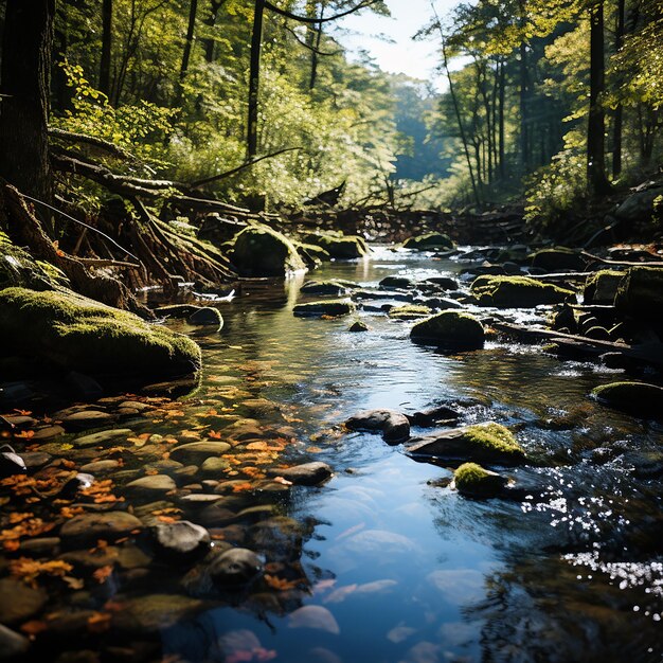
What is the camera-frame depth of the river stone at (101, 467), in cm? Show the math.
Edges: (80, 470), (122, 464)
Real span parallel to the image plane ≈ 27.5 cm
Span in the image = sqrt((122 - 80)^2 + (470 - 464)^2) = 42 px
Focal length ≈ 550 px
Distance = focal length * real span / span in the image = 550 * 27.5 / 42 = 360.1 cm
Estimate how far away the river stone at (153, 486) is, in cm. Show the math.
Edges: (124, 488), (176, 487)
Real span parallel to the image plane ≈ 31.9 cm
Span in the image = sqrt((176 - 124)^2 + (488 - 487)^2) = 52 px
Distance = focal length * real span / span in the image = 550 * 31.9 / 52 = 337.4 cm
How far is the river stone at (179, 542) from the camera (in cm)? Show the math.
Edges: (152, 541), (210, 537)
Real span parallel to the image plane ≈ 29.0 cm
Span in the image = sqrt((210 - 152)^2 + (541 - 537)^2) = 58 px
Distance = focal length * real span / span in the image = 550 * 29.0 / 58 = 275.0 cm
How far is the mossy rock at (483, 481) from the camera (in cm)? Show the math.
Edges: (455, 469), (503, 491)
Real span parallel to the image plane ≈ 34.2 cm
Span in the image = sqrt((503 - 455)^2 + (491 - 469)^2) = 53 px
Distance = focal length * real span / span in the image = 550 * 34.2 / 53 = 354.9 cm
